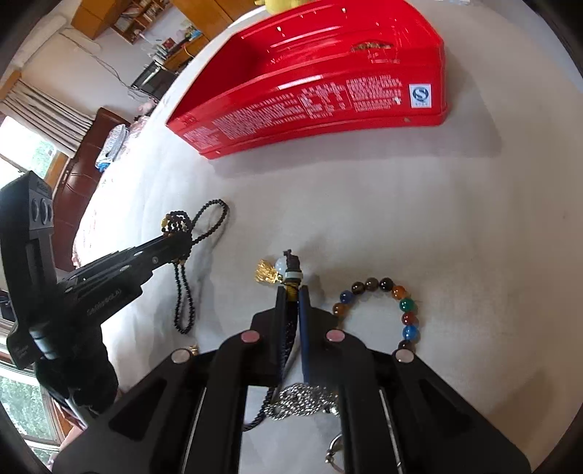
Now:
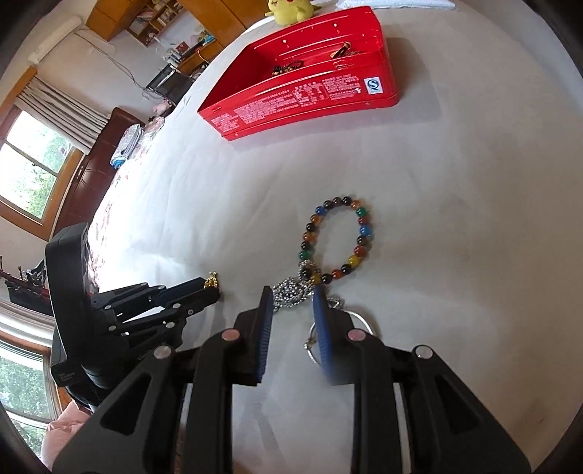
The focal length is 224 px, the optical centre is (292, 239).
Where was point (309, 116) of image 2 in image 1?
[322, 131]
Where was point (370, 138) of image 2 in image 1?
[414, 176]
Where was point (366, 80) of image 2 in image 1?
[412, 88]
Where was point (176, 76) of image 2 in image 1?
[161, 73]
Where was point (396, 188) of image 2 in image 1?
[453, 266]
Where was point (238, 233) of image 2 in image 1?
[228, 306]
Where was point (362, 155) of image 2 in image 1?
[406, 205]
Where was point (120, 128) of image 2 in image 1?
[105, 129]
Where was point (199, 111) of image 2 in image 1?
[168, 124]
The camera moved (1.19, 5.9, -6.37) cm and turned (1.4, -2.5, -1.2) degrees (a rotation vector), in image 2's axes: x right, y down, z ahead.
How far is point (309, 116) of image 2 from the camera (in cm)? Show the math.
Same point in image 1: (322, 131)
Lens distortion: too large to triangulate
Depth ≈ 22.9 cm
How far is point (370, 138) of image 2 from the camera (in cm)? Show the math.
Same point in image 1: (414, 176)
Lens distortion: too large to triangulate
Depth ≈ 18.6 cm
